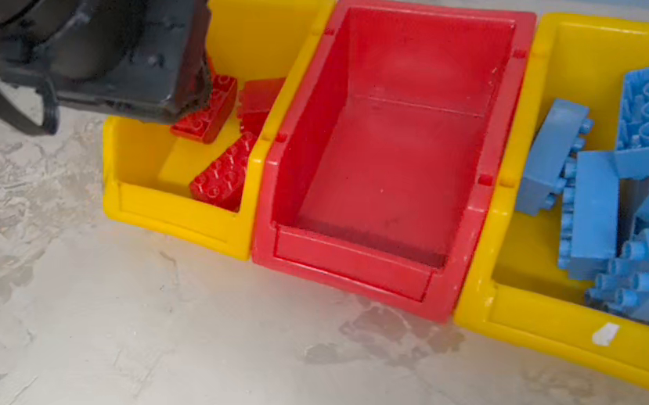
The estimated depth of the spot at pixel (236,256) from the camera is 35.8 cm.
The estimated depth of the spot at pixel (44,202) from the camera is 41.9 cm.
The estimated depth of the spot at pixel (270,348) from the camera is 35.2 cm.
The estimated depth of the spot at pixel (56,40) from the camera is 18.2 cm.
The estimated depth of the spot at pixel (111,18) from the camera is 20.0 cm.
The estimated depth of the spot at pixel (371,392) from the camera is 33.8 cm.
